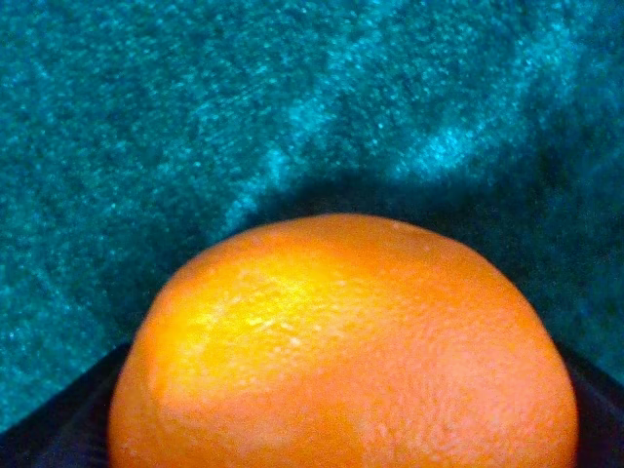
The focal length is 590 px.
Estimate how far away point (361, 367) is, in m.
0.077
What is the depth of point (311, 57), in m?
0.105
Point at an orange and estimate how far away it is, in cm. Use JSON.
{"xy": [341, 340], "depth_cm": 7.8}
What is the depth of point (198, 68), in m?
0.105
